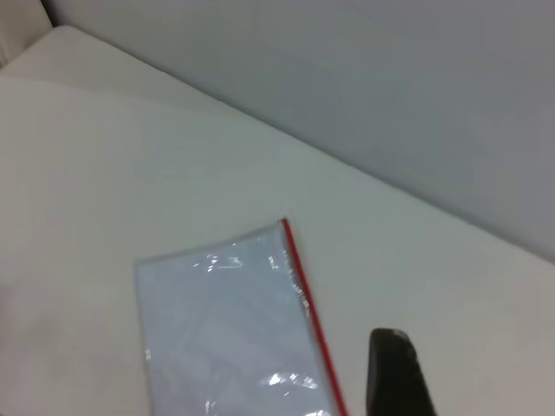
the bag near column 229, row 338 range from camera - 74 cm
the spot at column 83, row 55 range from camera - 105 cm
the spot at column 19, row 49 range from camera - 108 cm
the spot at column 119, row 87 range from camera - 101 cm
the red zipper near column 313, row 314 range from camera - 76 cm
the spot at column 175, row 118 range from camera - 96 cm
